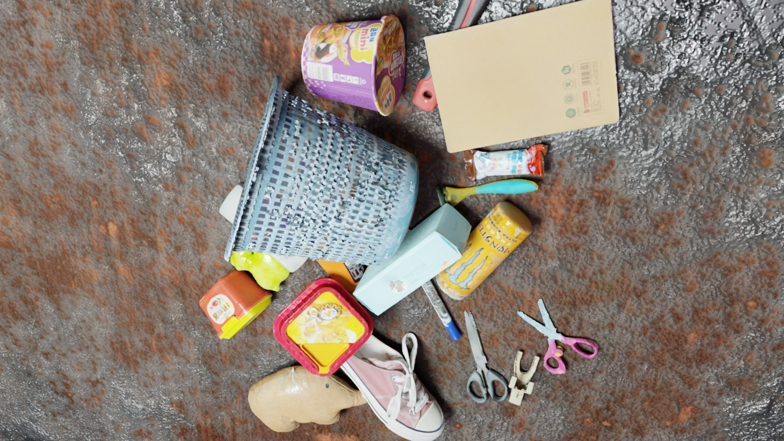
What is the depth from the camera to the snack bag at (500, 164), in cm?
71.5
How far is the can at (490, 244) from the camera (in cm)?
76.3
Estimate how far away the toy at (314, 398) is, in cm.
95.5
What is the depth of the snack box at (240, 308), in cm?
89.5
